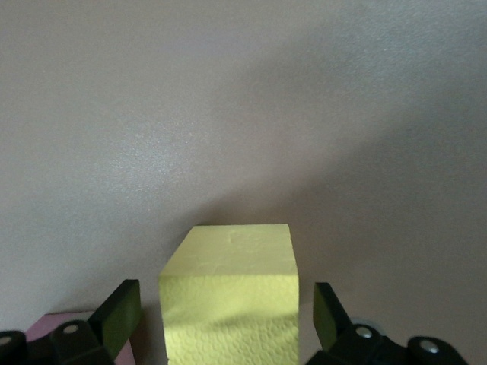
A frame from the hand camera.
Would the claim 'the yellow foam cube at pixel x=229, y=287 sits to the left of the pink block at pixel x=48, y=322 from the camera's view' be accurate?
no
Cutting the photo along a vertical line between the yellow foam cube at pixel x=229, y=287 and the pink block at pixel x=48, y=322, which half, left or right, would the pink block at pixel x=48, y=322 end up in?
left
